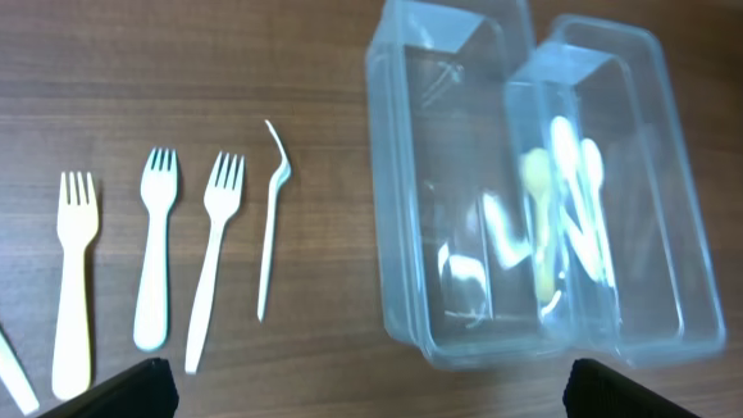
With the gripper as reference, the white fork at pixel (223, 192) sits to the left.
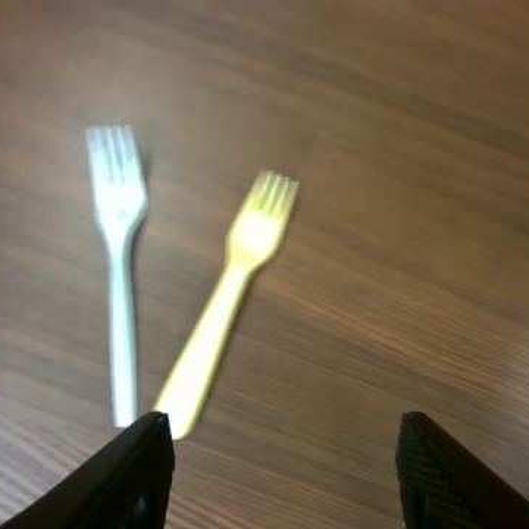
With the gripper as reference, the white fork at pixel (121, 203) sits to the left.
